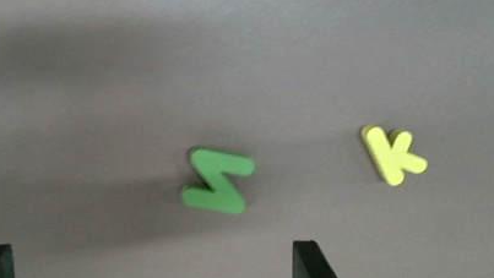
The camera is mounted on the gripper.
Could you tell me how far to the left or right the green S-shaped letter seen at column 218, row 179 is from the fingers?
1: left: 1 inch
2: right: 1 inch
2
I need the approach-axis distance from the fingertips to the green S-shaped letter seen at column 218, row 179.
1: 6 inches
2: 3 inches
2
